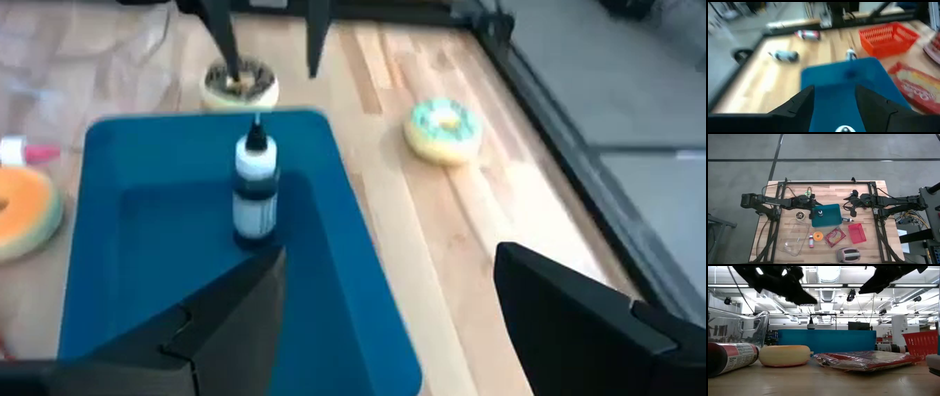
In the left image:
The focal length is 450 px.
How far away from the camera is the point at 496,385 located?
0.326 m

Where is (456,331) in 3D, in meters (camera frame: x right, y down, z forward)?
(0.079, 0.103, 0.349)

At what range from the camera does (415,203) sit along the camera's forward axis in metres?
0.433

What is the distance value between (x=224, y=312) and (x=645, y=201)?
84.47 inches

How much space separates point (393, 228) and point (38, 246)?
0.277m

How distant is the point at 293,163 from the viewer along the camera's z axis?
1.390 feet

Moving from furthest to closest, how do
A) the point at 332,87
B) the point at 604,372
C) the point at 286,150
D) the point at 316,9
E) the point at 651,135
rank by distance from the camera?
the point at 651,135 → the point at 332,87 → the point at 286,150 → the point at 316,9 → the point at 604,372

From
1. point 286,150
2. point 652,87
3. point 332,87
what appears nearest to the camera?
point 286,150

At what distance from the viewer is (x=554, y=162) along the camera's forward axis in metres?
0.508

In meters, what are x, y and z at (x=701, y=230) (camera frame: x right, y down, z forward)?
(1.388, 0.128, 1.770)

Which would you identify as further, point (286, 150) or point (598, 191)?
point (598, 191)

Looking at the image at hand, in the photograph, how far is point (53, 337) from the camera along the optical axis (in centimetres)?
29.7

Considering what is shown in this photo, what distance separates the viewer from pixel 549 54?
2554 millimetres

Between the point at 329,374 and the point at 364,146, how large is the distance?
0.241 m

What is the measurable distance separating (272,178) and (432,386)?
0.184m

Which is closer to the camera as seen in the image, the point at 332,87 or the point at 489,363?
the point at 489,363

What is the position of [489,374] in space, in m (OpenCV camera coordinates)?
(0.100, 0.129, 0.331)

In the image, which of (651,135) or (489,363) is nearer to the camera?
(489,363)

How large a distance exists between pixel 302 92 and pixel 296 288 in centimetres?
25.6

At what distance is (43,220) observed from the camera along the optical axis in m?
0.330

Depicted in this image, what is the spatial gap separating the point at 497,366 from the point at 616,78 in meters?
2.688

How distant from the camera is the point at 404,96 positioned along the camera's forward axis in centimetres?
54.7

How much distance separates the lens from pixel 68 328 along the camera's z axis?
0.243m
